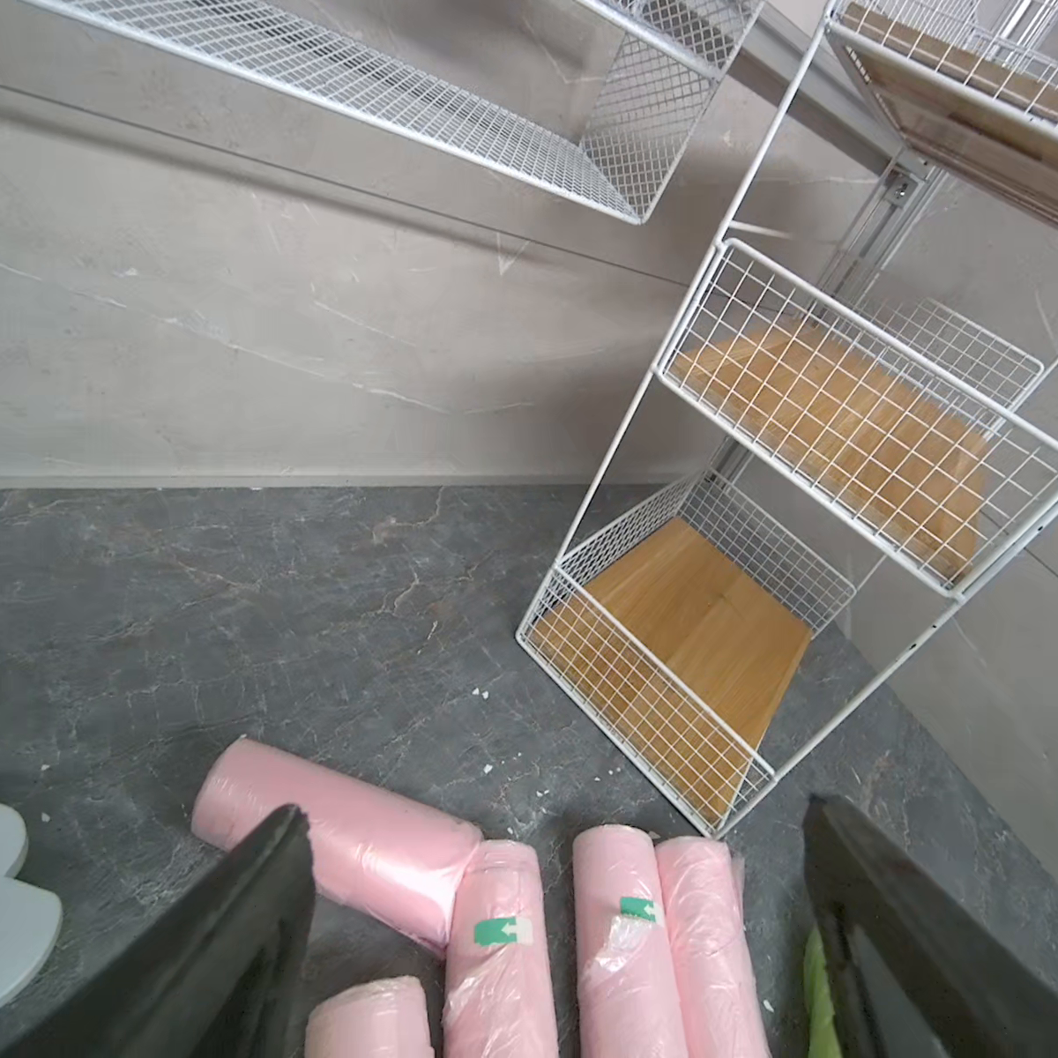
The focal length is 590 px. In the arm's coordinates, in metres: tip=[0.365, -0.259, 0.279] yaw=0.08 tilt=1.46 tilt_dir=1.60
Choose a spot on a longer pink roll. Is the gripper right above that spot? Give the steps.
Longer pink roll: at (696, 865)
Spot straight below the gripper: below the image
Gap right in the image ≈ 0.173 m
Gap up in the image ≈ 0.126 m
Image right, in the arm's axes = (cos(yaw), sin(yaw)) = (cos(0.08), sin(0.08)) = (0.997, 0.080)
Image up, in the arm's axes = (-sin(yaw), cos(yaw)) = (-0.080, 0.997)
Move = gap right · image right + gap up · image up = 0.173 · (0.997, 0.080) + 0.126 · (-0.080, 0.997) = (0.162, 0.139) m
Target = tip + move = (0.365, -0.259) + (0.162, 0.139) = (0.527, -0.120) m
Length of the move = √(0.162² + 0.139²) = 0.213 m
Lined up (within 0.02 m)? 0.213 ≥ 0.02, so no
